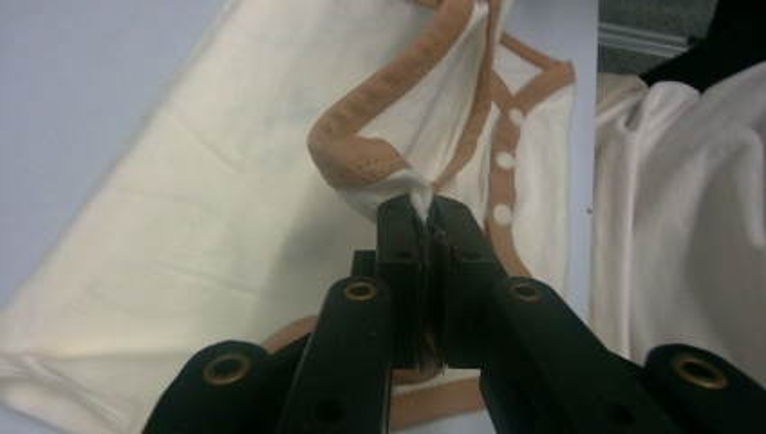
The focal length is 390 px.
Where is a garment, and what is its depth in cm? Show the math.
Pixel: (201, 255)
Edges: (43, 264), (570, 85)
Size in pixels = √((570 - 43)² + (264 - 85)²) = 557 px
Actual size ≈ 25.5 cm
Distance = focal length × actual size / size in pixels = 390 × 25.5 / 557 = 17.9 cm
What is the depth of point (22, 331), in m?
0.15
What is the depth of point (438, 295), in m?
0.09
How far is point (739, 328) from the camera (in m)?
0.14
